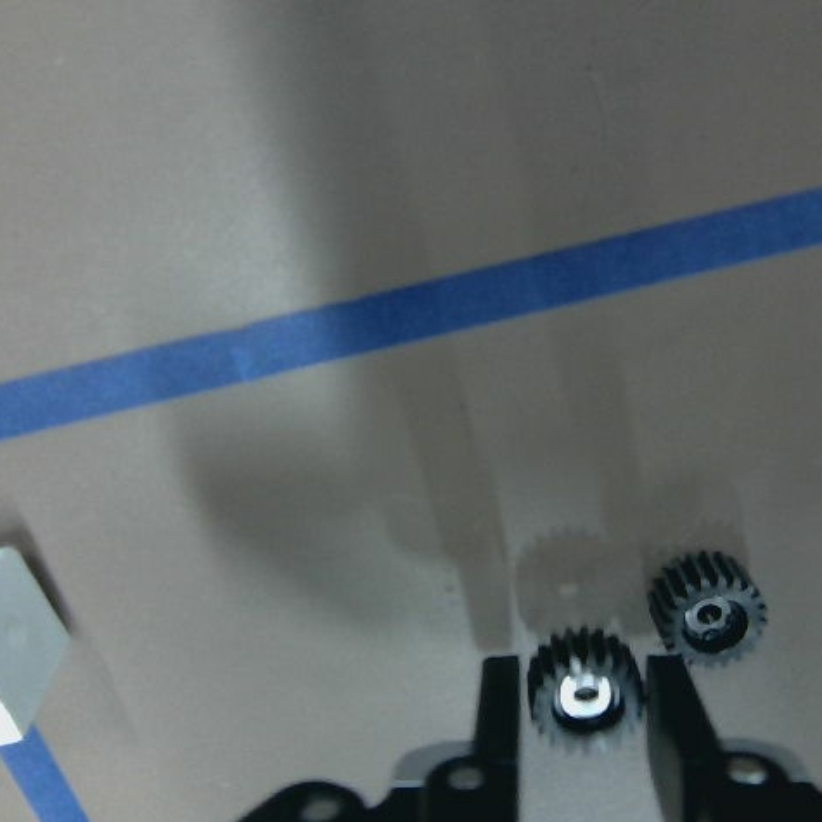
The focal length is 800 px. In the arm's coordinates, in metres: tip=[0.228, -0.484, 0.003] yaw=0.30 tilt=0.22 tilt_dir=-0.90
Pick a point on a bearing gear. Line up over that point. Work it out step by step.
Bearing gear: at (580, 694)
Going straight down, the gripper lands at: (582, 706)
Gap right in the image ≈ 0.001 m
Gap up in the image ≈ 0.002 m
Image right, in the arm's axes = (cos(yaw), sin(yaw)) = (cos(0.30), sin(0.30)) = (0.955, 0.296)
Image up, in the arm's axes = (-sin(yaw), cos(yaw)) = (-0.296, 0.955)
Move = gap right · image right + gap up · image up = 0.001 · (0.955, 0.296) + 0.002 · (-0.296, 0.955) = (0.000, 0.002) m
Target = tip + move = (0.228, -0.484) + (0.000, 0.002) = (0.228, -0.482) m
Length of the move = √(0.000² + 0.002²) = 0.002 m
Lined up to begin with (within 0.02 m)? 0.002 < 0.02, so yes
